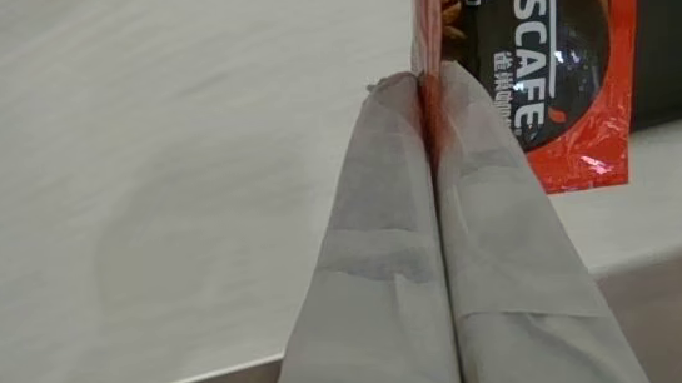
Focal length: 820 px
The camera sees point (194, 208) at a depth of 10 inches.
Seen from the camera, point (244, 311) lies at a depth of 10 inches.
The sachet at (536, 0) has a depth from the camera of 6 inches.
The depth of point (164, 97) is 10 inches.
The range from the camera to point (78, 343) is 10 inches.
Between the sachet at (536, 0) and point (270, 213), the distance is 6 inches.
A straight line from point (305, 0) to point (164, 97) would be 2 inches long.
